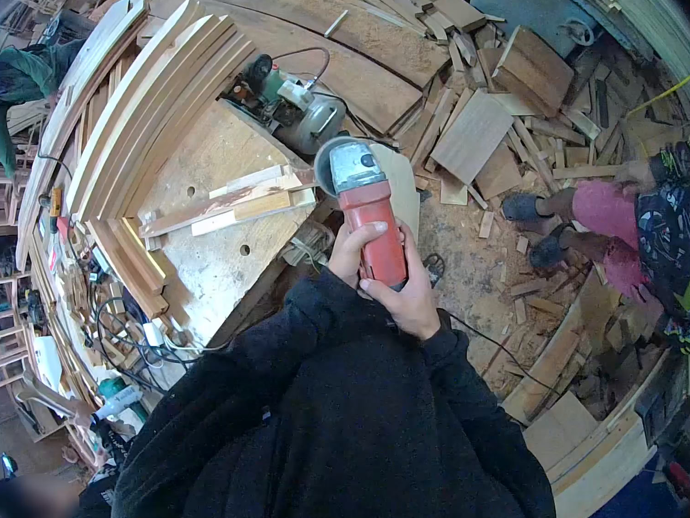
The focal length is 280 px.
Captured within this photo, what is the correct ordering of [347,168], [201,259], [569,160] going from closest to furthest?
[347,168] → [201,259] → [569,160]

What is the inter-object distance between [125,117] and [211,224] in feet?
0.956

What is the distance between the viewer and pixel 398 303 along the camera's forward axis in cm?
34.7

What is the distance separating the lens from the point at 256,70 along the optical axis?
1.899 ft

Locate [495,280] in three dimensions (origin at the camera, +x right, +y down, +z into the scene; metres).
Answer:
(0.675, 0.093, 1.133)

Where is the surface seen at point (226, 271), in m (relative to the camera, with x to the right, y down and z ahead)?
(-0.239, 0.024, 0.535)

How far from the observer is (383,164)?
954 mm

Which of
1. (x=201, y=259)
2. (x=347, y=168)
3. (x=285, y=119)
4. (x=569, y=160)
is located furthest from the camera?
(x=569, y=160)

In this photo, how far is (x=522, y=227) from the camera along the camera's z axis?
1061mm

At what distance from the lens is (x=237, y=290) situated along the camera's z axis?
534 millimetres

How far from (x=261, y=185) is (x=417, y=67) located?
103.7cm

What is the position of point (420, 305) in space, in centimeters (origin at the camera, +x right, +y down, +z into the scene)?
(9.6, 5.9, 34.7)

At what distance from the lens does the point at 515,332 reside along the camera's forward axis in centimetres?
111.7

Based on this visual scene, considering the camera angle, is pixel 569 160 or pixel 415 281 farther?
pixel 569 160

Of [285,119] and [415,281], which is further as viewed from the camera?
[285,119]

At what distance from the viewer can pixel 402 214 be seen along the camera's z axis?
1065mm

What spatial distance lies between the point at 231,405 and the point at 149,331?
0.451 m

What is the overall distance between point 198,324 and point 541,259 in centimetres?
131.0

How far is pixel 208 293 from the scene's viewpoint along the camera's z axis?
1.803ft

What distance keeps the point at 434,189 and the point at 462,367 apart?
0.938 meters

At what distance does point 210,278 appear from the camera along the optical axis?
54.6 centimetres

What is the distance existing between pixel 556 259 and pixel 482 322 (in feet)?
1.516

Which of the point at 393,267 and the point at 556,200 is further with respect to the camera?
the point at 556,200
